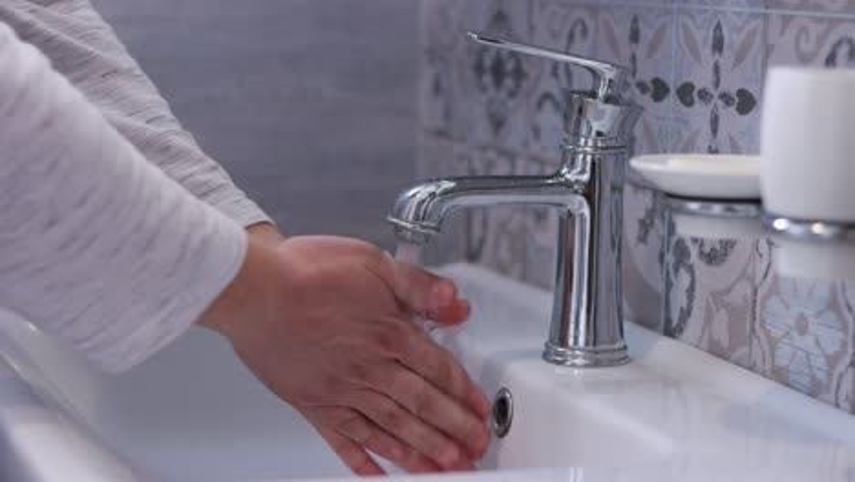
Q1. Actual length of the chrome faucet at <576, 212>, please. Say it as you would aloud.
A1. Eighteen centimetres

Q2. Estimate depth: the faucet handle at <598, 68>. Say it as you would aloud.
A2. One hundred thirty-two centimetres

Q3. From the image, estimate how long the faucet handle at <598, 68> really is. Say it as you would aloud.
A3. Nine centimetres

